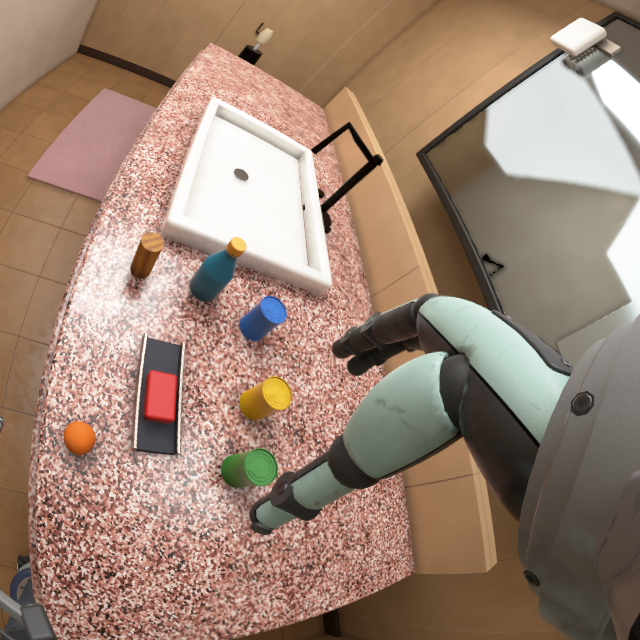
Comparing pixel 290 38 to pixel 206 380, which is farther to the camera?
pixel 290 38

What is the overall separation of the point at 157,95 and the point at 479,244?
2.765m

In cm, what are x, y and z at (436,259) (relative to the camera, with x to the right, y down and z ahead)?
(50.6, -26.3, 135.8)

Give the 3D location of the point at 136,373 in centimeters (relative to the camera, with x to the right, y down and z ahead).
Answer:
(-30.8, 9.0, 49.1)

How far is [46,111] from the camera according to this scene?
1.327 meters

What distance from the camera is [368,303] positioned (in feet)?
3.461

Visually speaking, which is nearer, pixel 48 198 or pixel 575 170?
pixel 575 170

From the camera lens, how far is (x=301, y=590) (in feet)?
1.571

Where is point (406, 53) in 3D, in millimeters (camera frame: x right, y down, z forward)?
(667, -2054, 1903)

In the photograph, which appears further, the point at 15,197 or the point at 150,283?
the point at 15,197

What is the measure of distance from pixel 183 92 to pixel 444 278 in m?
1.261

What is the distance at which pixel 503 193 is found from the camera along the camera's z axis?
3.121ft

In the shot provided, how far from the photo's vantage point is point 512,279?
2.882 ft

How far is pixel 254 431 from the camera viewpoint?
594 mm

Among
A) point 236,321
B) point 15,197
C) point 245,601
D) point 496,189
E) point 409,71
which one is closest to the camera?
point 245,601

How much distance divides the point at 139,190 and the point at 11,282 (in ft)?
3.222

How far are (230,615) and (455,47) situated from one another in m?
2.739

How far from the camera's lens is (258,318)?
634mm

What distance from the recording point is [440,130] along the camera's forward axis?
1.494m

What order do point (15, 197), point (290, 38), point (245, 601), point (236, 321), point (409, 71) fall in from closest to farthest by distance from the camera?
point (245, 601), point (236, 321), point (15, 197), point (409, 71), point (290, 38)

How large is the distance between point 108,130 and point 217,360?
2066 millimetres

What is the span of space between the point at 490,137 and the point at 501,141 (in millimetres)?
60

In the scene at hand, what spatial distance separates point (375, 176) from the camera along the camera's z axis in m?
1.215
